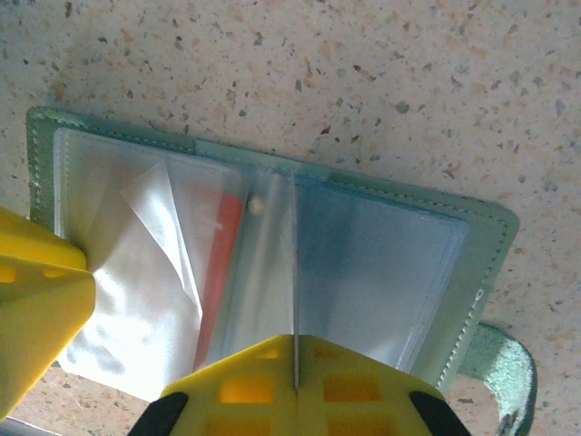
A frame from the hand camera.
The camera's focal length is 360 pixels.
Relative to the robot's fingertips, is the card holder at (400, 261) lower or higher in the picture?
higher

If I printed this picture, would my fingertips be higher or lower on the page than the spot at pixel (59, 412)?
higher

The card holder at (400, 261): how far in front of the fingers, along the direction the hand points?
2.6 cm

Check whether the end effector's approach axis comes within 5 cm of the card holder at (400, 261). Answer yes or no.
yes

